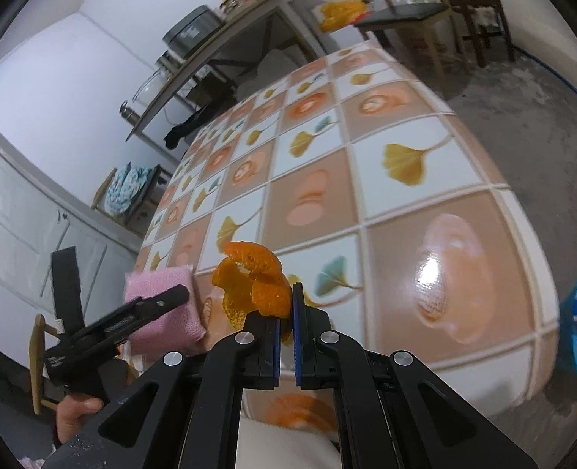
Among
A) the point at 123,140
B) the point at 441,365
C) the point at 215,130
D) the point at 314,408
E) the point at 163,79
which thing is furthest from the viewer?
the point at 123,140

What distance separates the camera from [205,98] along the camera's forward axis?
1571mm

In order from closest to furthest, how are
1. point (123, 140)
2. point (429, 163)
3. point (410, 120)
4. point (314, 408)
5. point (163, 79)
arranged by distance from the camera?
point (314, 408) < point (429, 163) < point (410, 120) < point (163, 79) < point (123, 140)

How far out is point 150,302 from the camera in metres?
0.153

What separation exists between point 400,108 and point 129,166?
5.927 feet

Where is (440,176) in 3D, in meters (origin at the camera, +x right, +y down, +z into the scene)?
(0.086, -0.034, 0.110)

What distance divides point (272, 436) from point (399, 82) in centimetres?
30.7

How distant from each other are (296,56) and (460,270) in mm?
1547

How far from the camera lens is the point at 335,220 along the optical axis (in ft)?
0.467

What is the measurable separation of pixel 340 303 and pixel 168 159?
58.50 inches

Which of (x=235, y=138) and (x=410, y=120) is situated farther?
(x=235, y=138)

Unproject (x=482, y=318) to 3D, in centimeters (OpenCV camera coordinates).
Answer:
(8.0, 3.5, 6.7)

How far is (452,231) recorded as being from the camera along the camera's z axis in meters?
0.093

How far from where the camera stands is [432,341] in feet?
0.252

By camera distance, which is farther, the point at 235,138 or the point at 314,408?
the point at 235,138

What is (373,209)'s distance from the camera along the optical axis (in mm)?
128

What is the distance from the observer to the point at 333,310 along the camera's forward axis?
114 millimetres

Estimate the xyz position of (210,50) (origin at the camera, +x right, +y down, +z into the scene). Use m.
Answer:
(-0.330, -0.769, 0.711)

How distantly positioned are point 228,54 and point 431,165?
2.037 metres

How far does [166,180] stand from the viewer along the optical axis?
150.6 cm

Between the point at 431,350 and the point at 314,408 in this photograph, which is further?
the point at 314,408

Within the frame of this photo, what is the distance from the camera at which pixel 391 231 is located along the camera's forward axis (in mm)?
115

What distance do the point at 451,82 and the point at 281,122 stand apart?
1.060 metres
